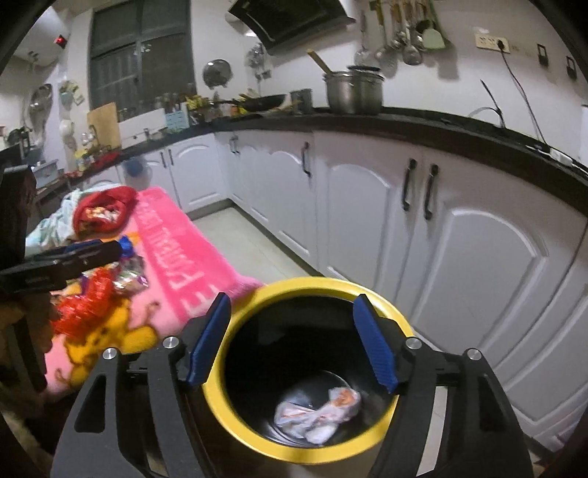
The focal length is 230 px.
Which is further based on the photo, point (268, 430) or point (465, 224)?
point (465, 224)

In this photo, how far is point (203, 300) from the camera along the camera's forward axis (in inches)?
11.06

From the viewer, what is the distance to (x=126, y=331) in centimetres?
22.6

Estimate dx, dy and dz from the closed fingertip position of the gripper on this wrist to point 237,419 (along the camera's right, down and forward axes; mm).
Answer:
(-60, 154, 51)

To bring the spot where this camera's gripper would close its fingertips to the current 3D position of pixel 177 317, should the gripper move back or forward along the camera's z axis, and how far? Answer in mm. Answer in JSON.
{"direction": "forward", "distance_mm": 129}

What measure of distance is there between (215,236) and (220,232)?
0.048 m

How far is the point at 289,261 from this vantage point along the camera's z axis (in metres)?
1.244

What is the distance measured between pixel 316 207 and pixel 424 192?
44.7 cm

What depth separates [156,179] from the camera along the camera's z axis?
146.0cm

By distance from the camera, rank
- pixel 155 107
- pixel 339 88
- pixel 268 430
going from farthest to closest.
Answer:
pixel 155 107 > pixel 339 88 > pixel 268 430

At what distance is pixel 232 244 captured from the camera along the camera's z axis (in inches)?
57.01

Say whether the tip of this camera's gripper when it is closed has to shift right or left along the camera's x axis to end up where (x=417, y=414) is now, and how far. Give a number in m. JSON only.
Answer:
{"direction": "right", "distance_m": 0.037}

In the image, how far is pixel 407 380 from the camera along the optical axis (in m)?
0.062

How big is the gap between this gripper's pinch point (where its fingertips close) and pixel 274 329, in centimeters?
27.0

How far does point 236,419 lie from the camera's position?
17.9 centimetres

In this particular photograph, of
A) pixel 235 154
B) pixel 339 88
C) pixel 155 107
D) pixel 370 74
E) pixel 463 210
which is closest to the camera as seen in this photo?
pixel 463 210

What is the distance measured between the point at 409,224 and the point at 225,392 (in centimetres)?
51.3

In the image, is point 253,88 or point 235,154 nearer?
point 235,154

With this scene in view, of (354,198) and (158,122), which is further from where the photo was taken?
(158,122)

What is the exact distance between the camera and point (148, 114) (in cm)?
159.7

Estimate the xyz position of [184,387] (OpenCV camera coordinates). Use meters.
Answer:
(-0.040, 0.054, 0.063)

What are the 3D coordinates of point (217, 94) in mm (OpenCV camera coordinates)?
(-762, -1483, 1844)

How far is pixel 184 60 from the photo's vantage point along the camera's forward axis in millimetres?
1543

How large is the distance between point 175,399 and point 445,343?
0.684m

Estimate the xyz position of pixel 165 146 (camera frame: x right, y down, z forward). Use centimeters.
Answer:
(-95.9, -71.4, 140.6)

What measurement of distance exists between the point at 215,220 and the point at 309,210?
111.9 cm

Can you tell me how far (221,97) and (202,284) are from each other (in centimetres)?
227.1
